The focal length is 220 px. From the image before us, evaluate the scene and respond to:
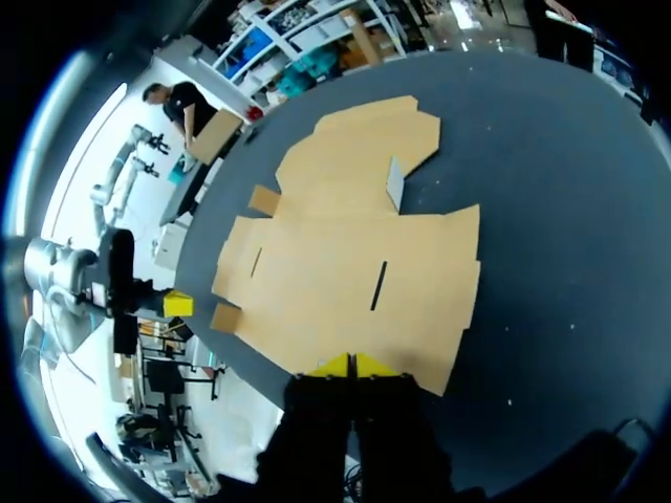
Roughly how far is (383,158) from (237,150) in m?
0.610

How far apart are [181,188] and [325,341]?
65.70 inches

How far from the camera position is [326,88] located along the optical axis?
1.384 ft

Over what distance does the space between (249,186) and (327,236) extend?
28.9 centimetres

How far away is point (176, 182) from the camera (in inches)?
59.87

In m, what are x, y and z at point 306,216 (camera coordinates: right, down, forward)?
(-0.056, -0.067, 0.267)

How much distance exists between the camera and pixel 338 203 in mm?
246

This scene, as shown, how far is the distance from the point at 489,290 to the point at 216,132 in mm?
1455

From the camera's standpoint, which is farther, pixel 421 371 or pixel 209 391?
pixel 209 391

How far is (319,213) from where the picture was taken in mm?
257

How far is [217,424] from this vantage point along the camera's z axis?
1355 mm

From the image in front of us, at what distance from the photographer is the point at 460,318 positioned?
0.409 feet

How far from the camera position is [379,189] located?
22.2 cm

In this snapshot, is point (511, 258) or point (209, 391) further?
point (209, 391)

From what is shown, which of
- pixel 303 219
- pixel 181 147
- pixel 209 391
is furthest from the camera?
pixel 181 147

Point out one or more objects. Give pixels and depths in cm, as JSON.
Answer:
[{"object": "box", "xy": [355, 252], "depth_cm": 21.3}]

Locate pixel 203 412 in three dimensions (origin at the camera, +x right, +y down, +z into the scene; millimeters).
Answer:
(-1512, 1468, 1508)

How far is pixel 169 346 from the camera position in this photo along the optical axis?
1.903 metres
